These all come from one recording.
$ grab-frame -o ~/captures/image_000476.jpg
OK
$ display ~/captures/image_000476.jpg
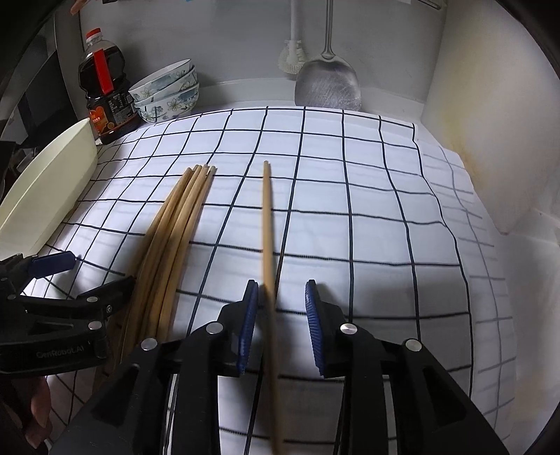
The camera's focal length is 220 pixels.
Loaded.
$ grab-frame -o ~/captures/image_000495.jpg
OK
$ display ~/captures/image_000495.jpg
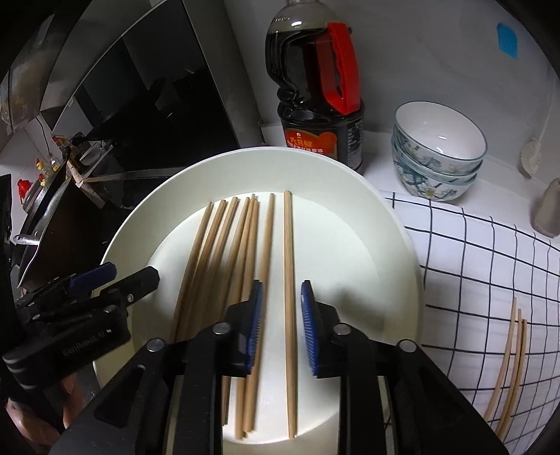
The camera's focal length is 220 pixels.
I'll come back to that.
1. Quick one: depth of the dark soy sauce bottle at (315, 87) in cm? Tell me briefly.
17.1 cm from the camera.
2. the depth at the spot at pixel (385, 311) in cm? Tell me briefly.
15.2 cm from the camera.
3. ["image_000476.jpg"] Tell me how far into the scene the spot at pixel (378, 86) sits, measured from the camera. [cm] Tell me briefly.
Roughly 28.5 cm.
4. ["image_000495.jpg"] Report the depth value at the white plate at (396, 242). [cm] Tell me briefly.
13.5 cm or so.
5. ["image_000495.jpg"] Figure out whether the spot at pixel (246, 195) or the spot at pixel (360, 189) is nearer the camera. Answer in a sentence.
Pretty sure it's the spot at pixel (360, 189).
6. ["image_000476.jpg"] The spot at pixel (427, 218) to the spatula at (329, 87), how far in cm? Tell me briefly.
~20.6 cm
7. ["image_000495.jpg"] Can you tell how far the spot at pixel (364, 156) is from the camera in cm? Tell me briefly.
Somewhere near 29.2 cm.
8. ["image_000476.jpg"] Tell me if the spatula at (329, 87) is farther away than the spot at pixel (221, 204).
yep
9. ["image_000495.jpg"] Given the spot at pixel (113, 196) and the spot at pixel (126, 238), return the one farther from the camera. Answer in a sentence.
The spot at pixel (113, 196), it's more distant.
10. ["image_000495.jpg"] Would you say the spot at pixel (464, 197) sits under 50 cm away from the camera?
yep
